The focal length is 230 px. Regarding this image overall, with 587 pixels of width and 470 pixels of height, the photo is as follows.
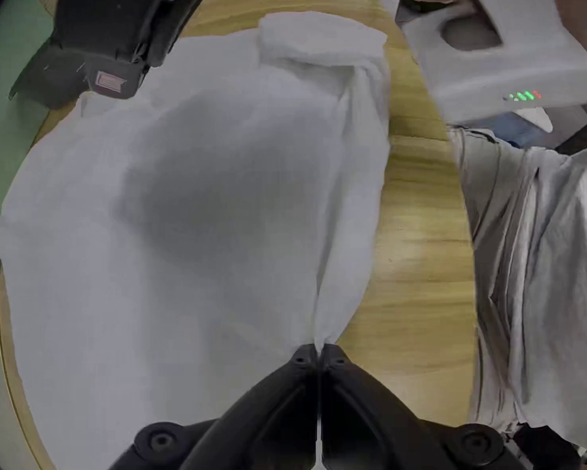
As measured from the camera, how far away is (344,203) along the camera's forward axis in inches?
4.96

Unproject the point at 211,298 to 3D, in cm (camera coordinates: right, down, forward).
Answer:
(-4.9, 3.6, 12.4)

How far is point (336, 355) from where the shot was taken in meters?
0.087

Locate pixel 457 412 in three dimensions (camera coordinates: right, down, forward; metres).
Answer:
(0.101, 0.113, 0.088)

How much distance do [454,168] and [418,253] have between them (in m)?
0.074

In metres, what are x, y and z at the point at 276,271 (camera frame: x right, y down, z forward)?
(-0.010, 0.020, 0.124)

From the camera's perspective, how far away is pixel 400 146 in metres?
0.141

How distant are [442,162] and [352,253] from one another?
0.321 feet

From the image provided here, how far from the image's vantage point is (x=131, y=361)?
0.119m

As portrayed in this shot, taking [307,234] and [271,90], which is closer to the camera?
[307,234]

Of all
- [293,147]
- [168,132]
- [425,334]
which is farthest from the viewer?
[168,132]

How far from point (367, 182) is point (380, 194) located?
12 millimetres

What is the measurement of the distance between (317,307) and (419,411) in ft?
0.304

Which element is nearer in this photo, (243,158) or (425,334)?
(425,334)

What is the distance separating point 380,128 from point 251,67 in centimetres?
13.2

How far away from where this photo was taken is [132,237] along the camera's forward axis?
14.6 centimetres

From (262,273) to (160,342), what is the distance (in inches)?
3.30

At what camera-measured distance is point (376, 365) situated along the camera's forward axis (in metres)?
0.106

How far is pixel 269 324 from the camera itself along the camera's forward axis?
0.115m

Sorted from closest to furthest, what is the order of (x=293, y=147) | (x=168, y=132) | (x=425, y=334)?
(x=425, y=334) < (x=293, y=147) < (x=168, y=132)

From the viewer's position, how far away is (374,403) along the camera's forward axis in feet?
0.178

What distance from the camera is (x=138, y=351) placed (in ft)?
0.395

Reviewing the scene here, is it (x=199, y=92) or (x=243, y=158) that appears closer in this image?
(x=243, y=158)
